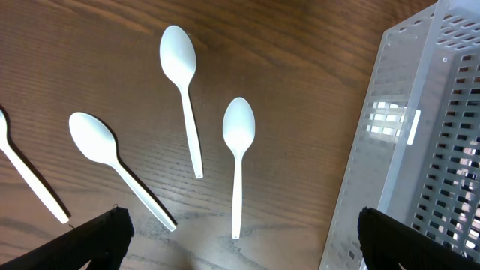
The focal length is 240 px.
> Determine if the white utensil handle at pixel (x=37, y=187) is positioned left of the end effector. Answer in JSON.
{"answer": true}
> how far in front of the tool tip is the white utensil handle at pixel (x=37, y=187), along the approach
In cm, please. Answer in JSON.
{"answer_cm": 13.9}
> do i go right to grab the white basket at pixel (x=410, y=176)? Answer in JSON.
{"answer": true}
